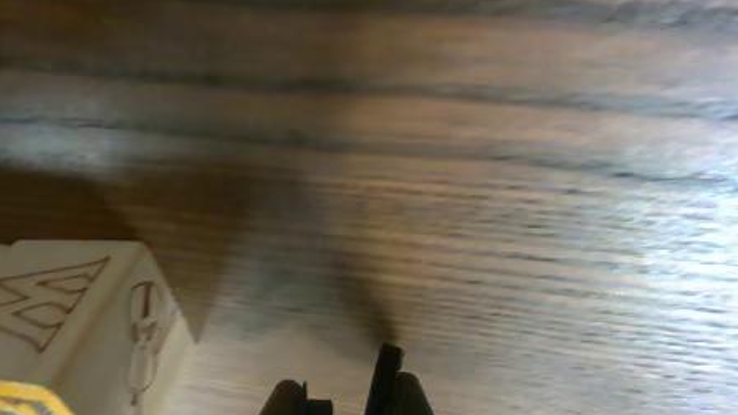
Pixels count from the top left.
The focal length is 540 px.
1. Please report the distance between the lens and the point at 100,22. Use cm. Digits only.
6.7
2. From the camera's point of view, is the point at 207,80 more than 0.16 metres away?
No
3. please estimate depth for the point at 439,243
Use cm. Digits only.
8.3
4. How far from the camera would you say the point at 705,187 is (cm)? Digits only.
7.1
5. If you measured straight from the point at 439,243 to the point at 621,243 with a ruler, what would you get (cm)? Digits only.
2.5
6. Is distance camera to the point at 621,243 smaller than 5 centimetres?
No
